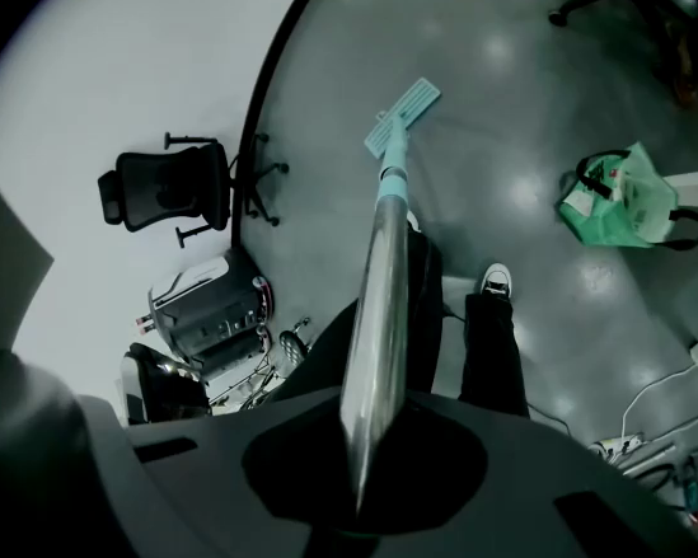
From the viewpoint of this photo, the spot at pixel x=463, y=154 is 53.3 cm away.
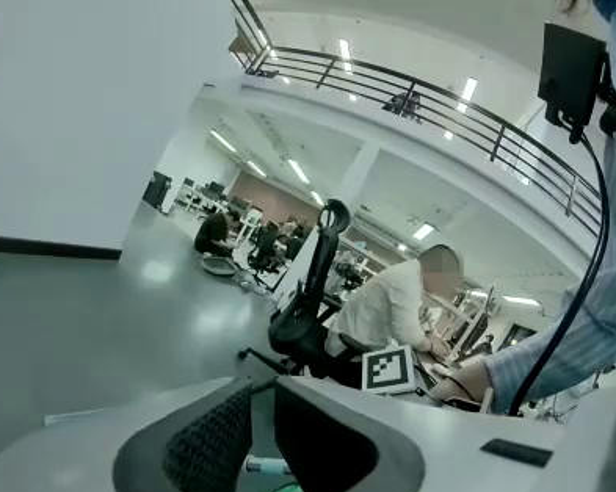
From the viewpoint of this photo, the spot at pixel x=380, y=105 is 309.3 cm away.
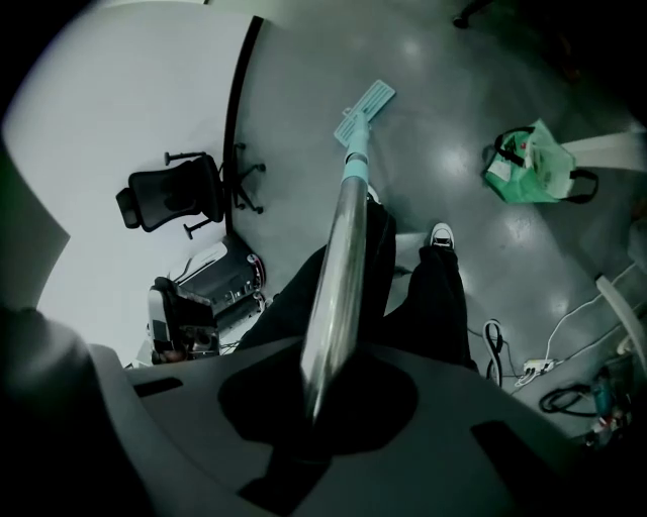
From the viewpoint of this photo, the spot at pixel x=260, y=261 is 178.7 cm away.
